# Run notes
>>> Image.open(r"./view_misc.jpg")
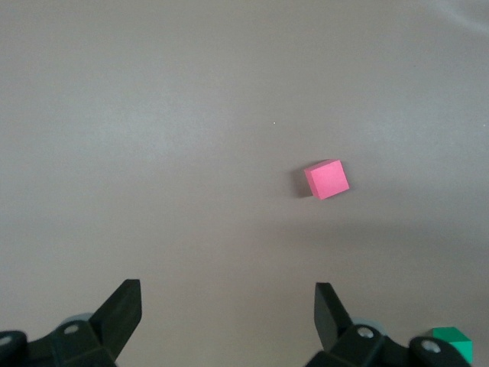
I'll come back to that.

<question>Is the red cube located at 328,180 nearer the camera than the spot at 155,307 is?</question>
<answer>yes</answer>
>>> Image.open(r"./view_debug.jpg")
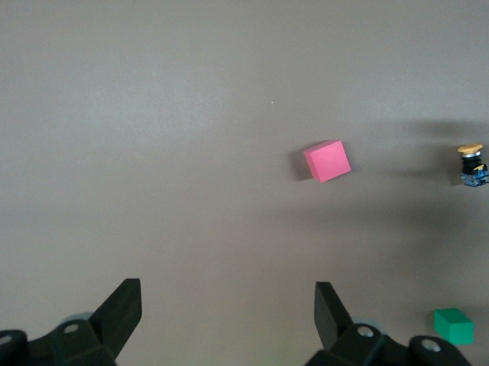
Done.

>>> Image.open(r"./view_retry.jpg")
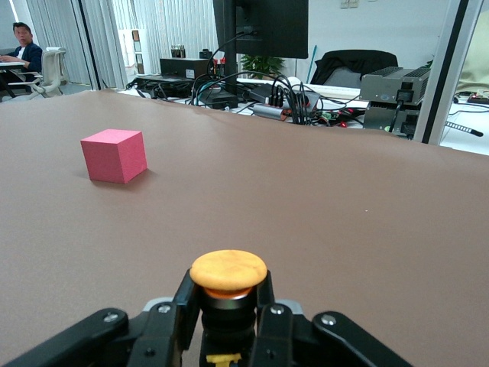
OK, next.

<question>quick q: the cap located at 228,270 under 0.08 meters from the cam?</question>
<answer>no</answer>
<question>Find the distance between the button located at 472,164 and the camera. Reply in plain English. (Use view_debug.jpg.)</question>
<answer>The button located at 472,164 lies at roughly 0.564 meters from the camera.</answer>
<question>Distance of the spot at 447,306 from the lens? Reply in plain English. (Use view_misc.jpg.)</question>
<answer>The picture puts the spot at 447,306 at a depth of 0.650 meters.</answer>
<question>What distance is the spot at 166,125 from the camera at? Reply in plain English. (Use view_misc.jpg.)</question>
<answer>Looking through the camera, the spot at 166,125 is about 0.602 meters away.</answer>
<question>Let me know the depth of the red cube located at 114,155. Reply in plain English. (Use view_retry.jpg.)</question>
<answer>The red cube located at 114,155 is at a depth of 0.392 meters.</answer>
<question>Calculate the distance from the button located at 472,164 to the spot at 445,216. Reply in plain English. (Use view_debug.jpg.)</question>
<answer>The actual distance between the button located at 472,164 and the spot at 445,216 is close to 0.119 meters.</answer>
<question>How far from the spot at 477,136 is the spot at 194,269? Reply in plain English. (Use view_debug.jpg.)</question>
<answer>The segment joining the spot at 194,269 and the spot at 477,136 has a length of 0.637 meters.</answer>
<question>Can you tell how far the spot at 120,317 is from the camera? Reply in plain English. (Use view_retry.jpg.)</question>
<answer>The camera sees the spot at 120,317 at a depth of 0.110 meters.</answer>
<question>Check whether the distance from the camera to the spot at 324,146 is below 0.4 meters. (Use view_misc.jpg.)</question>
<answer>no</answer>
